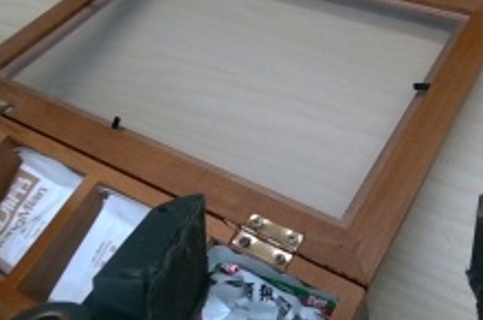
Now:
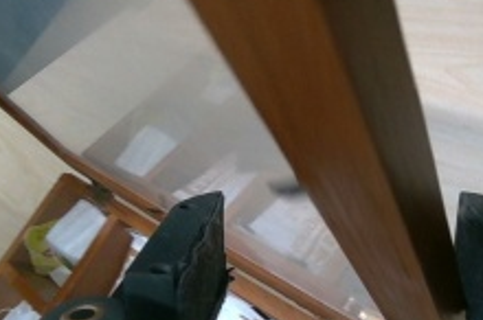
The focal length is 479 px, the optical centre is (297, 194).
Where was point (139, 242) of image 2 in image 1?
[33, 166]
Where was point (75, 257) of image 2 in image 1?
out of view
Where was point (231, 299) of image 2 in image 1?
[137, 214]
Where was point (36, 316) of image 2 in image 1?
out of view
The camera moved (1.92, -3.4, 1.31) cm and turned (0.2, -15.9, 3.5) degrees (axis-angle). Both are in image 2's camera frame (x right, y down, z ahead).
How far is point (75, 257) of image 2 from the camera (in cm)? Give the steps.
Match in image 1: out of view, so can't triangulate
Depth by eye ≈ 25.8 cm
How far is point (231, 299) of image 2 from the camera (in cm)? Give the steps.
Match in image 1: (137, 214)
Lens distortion: small
Without the rotation = (137, 214) rotated by (-0.2, 15.9, -3.5) degrees = (277, 220)
Parallax in y = 220 - 299 = -79 px
Pixels from centre = 220 - 194 = 26 px
Depth = (focal length * move down - pixels from centre * move ahead) / parallax = (479 * (-3.4) - 26 * 1.31) / (-79) = (-1628.6 - 34.06) / (-79) = -1662.66 / (-79) = 21.0 cm
